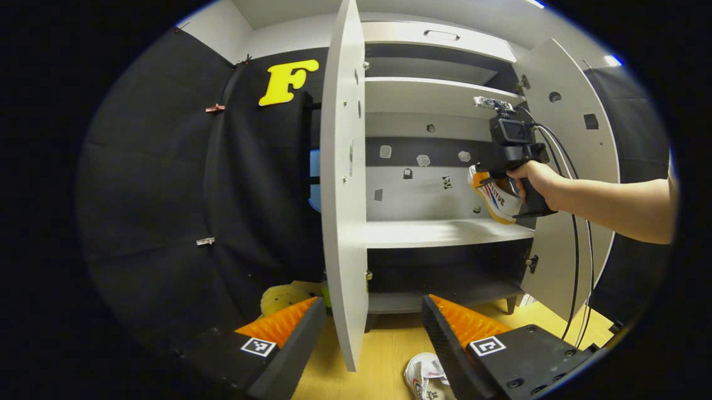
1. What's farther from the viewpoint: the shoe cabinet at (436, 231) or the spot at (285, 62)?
The spot at (285, 62).
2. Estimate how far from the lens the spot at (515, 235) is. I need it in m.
0.372 m.
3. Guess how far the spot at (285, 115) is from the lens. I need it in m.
0.797 m.
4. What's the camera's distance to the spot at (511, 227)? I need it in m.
0.442 m.
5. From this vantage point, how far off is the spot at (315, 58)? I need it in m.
0.784 m.
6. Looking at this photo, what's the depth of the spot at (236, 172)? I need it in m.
0.808 m.
